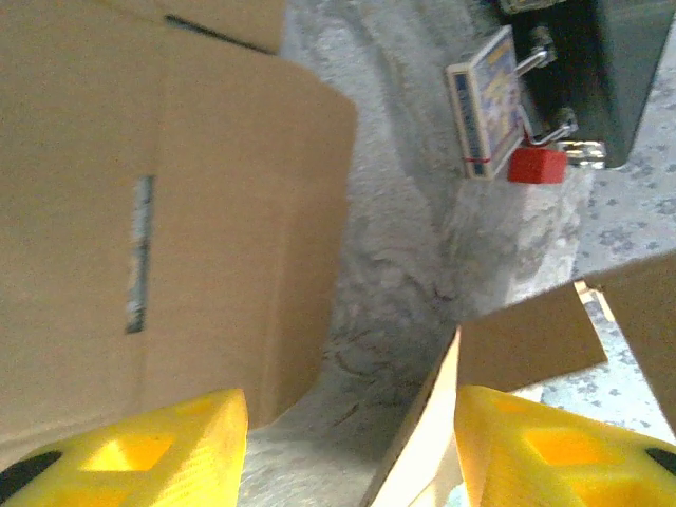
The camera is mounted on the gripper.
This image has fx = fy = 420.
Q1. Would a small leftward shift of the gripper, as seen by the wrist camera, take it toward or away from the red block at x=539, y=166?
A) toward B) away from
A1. B

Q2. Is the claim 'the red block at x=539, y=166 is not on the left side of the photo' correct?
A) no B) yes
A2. B

